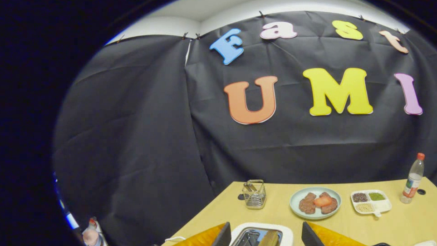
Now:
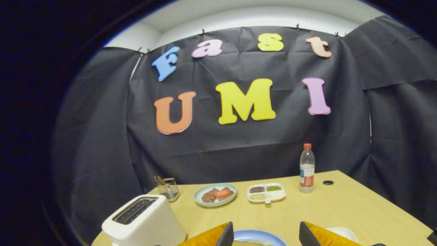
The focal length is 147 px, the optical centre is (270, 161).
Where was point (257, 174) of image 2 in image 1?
[349, 175]
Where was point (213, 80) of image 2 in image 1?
[297, 64]
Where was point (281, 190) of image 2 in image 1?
[386, 200]
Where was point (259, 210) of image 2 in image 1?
[368, 223]
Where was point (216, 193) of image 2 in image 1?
[315, 201]
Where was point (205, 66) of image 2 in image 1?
[282, 49]
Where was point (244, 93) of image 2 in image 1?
[338, 82]
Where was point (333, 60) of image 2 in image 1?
[412, 57]
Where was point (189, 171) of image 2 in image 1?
[273, 167]
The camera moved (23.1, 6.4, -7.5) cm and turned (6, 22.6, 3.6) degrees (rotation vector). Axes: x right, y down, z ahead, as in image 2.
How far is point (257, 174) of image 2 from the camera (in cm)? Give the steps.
In image 1: (349, 175)
Lens distortion: too large to triangulate
Estimated depth ≈ 94.5 cm
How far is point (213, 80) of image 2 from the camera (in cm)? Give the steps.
In image 1: (297, 64)
Lens distortion: too large to triangulate
Estimated depth ≈ 77.2 cm
